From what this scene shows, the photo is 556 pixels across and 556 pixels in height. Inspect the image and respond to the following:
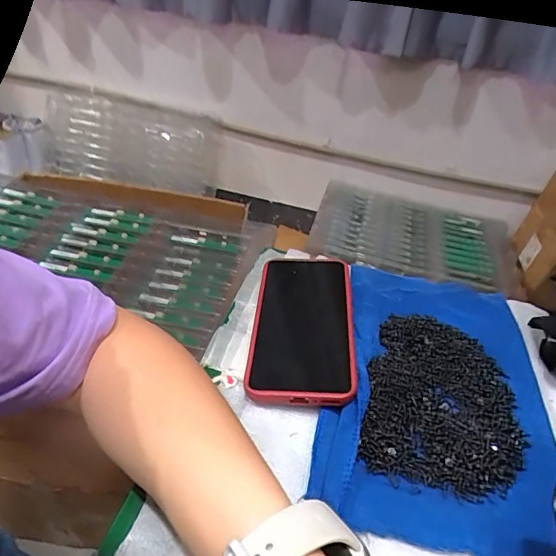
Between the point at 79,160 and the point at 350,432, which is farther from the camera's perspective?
the point at 79,160

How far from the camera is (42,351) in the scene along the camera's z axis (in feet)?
0.878

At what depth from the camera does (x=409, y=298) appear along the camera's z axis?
0.421m

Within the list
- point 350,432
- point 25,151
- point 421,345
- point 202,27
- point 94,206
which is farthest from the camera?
point 25,151

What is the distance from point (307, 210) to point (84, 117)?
861mm

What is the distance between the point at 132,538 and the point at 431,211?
1461mm

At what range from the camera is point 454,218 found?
156.9 cm

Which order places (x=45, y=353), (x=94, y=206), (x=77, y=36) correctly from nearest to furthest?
1. (x=45, y=353)
2. (x=94, y=206)
3. (x=77, y=36)

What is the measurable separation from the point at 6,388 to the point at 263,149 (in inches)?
57.25

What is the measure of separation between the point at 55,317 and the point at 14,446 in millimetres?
554

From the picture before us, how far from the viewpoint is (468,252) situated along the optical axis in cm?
150.2

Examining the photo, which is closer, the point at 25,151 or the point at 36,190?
the point at 36,190

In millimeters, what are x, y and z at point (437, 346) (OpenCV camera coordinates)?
(127, 55, 368)

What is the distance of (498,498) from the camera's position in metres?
0.285

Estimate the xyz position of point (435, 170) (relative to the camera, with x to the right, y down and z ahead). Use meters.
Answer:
(0.508, -0.346, 1.489)

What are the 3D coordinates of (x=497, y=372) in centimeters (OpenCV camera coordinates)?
(17.0, 7.3, 35.8)

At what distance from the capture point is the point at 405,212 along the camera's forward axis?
1.567m

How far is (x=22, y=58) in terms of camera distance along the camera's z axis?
1665 mm

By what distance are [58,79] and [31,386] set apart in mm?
1675

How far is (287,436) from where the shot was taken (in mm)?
311

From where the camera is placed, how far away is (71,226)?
0.852m

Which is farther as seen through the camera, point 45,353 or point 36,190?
point 36,190

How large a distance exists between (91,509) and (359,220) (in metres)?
1.099
